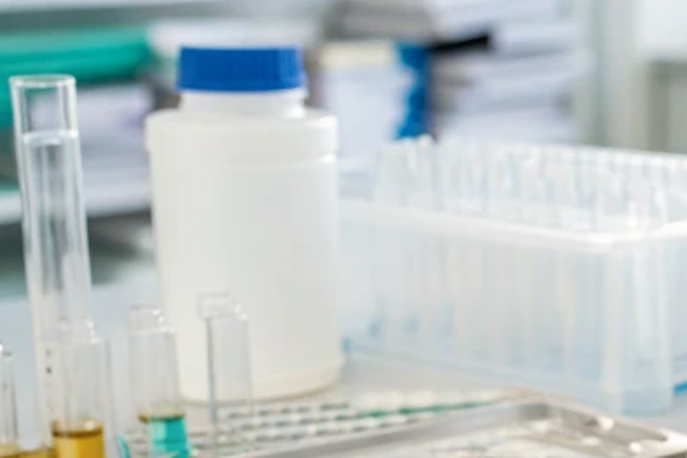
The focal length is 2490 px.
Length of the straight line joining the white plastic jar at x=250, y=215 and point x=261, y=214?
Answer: 0.3cm
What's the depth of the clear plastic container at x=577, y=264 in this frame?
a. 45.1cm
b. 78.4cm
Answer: b. 78.4cm
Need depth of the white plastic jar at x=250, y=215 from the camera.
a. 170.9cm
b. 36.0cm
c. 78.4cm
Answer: c. 78.4cm
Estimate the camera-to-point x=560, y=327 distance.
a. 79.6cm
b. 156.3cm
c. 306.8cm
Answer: a. 79.6cm
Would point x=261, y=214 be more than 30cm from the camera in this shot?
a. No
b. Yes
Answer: b. Yes
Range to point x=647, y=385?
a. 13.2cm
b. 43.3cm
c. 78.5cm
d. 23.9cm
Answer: c. 78.5cm
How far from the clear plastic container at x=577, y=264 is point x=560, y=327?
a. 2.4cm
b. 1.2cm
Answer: a. 2.4cm
